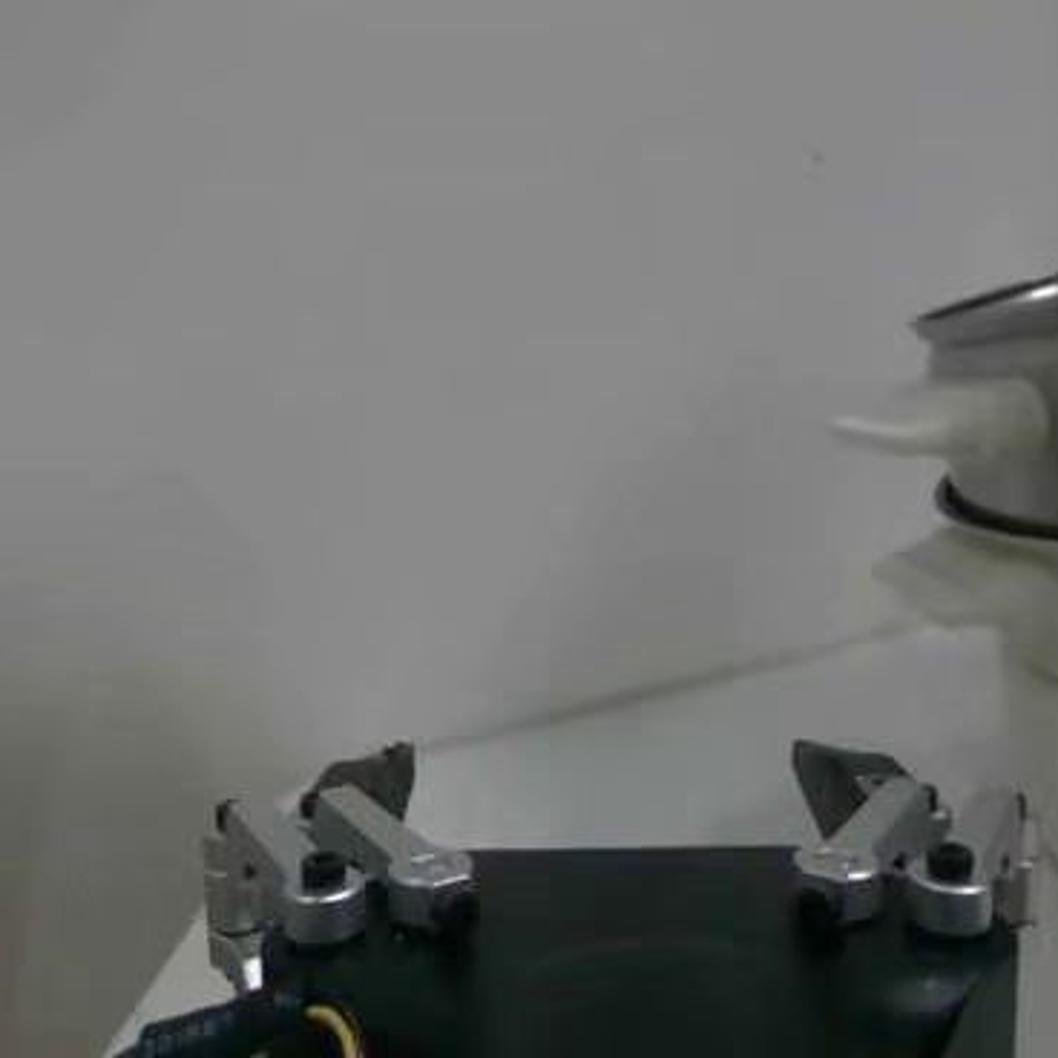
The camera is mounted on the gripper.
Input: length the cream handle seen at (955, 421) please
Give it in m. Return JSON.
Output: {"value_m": 0.07}
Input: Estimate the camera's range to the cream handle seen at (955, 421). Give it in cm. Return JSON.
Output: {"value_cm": 29}
